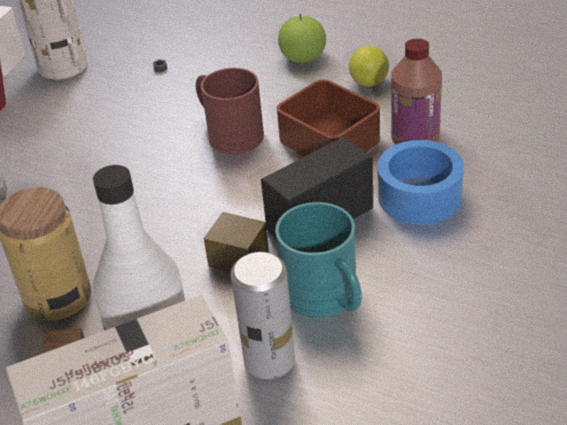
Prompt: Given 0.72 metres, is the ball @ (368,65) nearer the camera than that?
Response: No.

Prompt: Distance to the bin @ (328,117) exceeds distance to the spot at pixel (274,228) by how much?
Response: 0.18 metres.

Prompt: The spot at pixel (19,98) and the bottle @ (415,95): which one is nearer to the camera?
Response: The bottle @ (415,95).

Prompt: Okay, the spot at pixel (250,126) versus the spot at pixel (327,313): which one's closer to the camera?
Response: The spot at pixel (327,313).

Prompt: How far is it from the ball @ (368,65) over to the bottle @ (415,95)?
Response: 0.15 metres.

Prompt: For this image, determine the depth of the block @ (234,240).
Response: 1.09 metres.

